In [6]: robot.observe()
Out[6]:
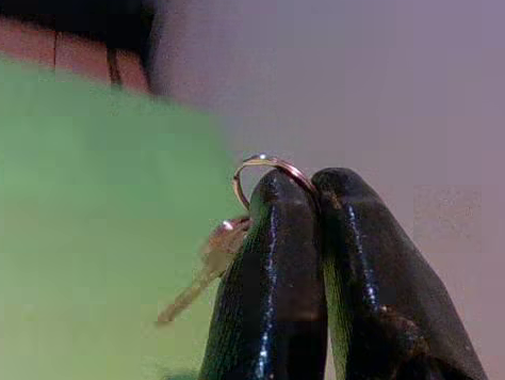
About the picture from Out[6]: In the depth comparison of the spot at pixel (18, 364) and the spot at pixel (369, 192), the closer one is the spot at pixel (369, 192).
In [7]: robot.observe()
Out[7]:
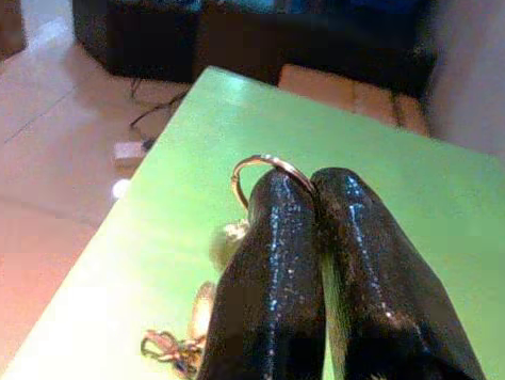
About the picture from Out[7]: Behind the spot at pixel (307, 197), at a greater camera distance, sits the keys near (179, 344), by 20.8 centimetres.
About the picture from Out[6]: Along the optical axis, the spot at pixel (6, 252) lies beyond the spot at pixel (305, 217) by 19.6 centimetres.
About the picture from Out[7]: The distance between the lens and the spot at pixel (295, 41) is 88.7 centimetres.
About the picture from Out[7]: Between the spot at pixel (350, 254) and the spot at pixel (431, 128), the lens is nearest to the spot at pixel (350, 254).
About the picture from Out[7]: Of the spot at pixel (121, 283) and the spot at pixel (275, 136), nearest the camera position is the spot at pixel (121, 283).
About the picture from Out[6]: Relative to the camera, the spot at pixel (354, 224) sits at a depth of 7.1 centimetres.
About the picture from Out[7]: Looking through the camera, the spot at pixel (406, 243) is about 7.1 centimetres away.
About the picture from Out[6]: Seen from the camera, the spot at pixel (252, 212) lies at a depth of 8.4 centimetres.
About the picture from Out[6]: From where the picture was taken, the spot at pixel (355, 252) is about 6.7 centimetres away.
